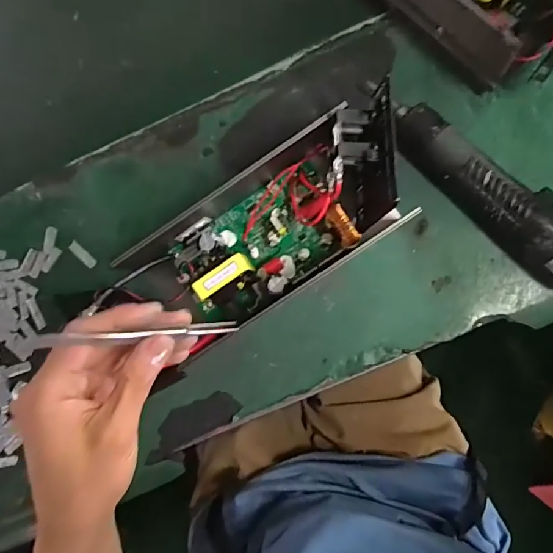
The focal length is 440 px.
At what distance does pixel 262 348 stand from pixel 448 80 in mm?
288

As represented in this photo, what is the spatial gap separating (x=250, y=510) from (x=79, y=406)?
28.5 centimetres

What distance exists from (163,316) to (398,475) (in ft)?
1.043

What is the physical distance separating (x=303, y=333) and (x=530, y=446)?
91.7cm

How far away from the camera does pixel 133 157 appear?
41.1 centimetres

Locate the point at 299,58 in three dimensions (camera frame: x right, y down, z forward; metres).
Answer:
(0.022, -0.200, 0.405)

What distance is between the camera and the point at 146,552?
0.988 meters

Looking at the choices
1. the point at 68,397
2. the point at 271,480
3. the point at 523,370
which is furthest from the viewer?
the point at 523,370

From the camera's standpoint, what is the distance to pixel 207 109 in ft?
1.329

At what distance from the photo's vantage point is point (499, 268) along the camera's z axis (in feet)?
1.243

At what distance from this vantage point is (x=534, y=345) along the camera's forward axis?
1.038m

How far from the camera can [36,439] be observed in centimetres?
23.4

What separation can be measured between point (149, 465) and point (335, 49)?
0.411m

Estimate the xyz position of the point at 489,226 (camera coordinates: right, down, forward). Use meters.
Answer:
(0.174, -0.041, 0.360)

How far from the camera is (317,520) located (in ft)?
1.264

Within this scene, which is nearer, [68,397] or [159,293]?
[68,397]

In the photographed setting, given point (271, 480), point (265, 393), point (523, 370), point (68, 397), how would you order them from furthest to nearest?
point (523, 370), point (271, 480), point (265, 393), point (68, 397)

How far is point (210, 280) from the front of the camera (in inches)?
13.34

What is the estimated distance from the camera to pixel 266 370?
1.284ft

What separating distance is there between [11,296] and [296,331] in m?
0.268

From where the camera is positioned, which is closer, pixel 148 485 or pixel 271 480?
pixel 148 485

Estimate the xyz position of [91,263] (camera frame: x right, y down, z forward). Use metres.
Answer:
(-0.170, -0.012, 0.405)

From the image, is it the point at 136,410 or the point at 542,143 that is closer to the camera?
the point at 136,410
